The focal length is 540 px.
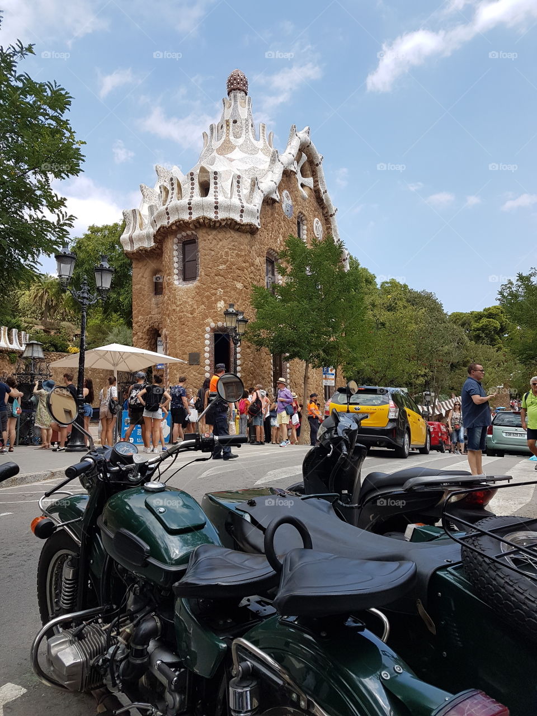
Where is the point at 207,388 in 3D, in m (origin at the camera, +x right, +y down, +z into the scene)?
(-1.62, 0.80, 14.29)

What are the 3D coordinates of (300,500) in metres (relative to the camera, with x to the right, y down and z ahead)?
(0.14, 0.62, 2.37)

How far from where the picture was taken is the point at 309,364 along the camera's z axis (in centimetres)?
2447

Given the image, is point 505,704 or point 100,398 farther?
point 100,398

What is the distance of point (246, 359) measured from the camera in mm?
24203

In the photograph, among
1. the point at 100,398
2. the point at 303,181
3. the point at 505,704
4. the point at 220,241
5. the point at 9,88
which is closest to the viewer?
the point at 505,704

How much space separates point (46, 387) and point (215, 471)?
6495mm

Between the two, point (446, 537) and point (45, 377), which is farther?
point (45, 377)

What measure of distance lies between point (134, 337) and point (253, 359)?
24.2ft

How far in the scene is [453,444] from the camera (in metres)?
22.1

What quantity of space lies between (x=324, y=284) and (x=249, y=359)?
16.3 feet

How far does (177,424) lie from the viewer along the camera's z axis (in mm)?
15148

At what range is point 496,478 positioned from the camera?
2.31 meters

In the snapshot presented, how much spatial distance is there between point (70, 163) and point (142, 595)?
11.3m

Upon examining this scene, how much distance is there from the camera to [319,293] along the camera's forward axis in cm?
2198

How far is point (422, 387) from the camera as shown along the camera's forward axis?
4372 centimetres

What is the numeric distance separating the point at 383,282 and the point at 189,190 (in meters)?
32.0

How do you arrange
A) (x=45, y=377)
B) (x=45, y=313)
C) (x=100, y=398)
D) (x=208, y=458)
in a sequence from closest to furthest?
1. (x=208, y=458)
2. (x=100, y=398)
3. (x=45, y=377)
4. (x=45, y=313)

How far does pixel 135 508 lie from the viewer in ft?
6.95

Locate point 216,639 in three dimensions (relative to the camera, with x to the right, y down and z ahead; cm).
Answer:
(-16, 88, 170)

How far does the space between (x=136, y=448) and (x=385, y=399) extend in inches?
387

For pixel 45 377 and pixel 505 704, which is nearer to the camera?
pixel 505 704

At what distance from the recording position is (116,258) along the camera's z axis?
1550 inches
